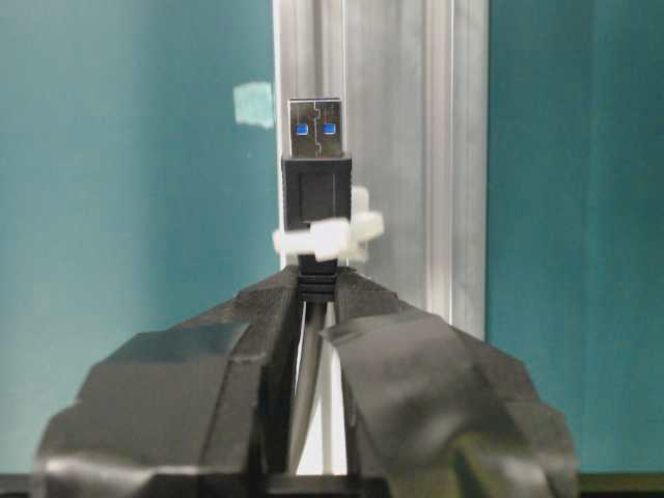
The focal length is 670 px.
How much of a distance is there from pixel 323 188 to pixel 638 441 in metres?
0.16

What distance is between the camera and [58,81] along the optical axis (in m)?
0.21

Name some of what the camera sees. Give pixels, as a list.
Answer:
- ring [330, 238]
- USB cable [315, 182]

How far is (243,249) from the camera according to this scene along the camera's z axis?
0.716 feet

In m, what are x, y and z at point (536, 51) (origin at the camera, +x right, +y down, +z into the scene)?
(0.067, -0.067, 0.216)

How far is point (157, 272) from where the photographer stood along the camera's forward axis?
21.7cm

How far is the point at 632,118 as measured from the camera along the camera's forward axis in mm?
223

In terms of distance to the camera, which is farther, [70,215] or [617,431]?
[617,431]

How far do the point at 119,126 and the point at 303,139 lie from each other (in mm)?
82

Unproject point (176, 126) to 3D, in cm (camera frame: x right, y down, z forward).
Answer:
(-4.7, -4.2, 21.1)

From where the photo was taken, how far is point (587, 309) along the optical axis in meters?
0.23

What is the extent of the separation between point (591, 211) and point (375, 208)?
0.08 meters

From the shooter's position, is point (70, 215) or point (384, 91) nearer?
point (384, 91)

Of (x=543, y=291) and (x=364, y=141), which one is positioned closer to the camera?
(x=364, y=141)

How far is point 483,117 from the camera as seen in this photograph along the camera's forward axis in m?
0.19

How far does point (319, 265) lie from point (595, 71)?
0.410 feet

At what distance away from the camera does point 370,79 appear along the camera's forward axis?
18.9 cm

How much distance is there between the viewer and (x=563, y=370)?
0.23 m
